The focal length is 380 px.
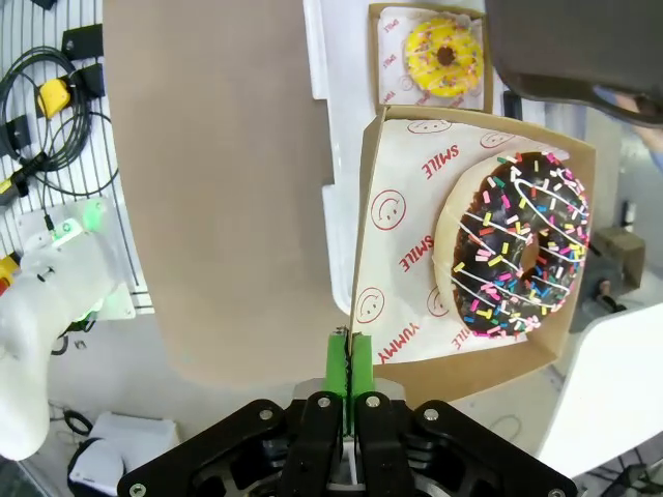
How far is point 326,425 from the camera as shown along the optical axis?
0.322ft

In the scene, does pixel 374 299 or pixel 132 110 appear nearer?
pixel 374 299

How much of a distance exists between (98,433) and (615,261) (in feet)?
8.580

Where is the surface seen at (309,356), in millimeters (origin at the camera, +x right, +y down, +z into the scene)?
(-37, 152, 563)

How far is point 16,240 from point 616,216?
2.251m

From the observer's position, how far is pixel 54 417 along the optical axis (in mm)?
1792

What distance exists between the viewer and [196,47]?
378 millimetres

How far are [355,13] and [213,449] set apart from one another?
43.8 cm

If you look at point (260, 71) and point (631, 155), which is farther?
point (631, 155)

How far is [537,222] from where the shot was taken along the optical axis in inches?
6.19

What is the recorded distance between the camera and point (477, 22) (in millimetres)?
355

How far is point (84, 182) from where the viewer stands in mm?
564

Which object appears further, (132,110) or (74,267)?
(74,267)

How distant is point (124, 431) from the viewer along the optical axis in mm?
1692

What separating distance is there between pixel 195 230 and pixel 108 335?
151.0 centimetres

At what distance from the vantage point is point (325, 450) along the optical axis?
86 millimetres

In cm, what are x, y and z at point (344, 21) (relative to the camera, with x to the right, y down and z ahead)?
(1.3, -27.1, 37.2)
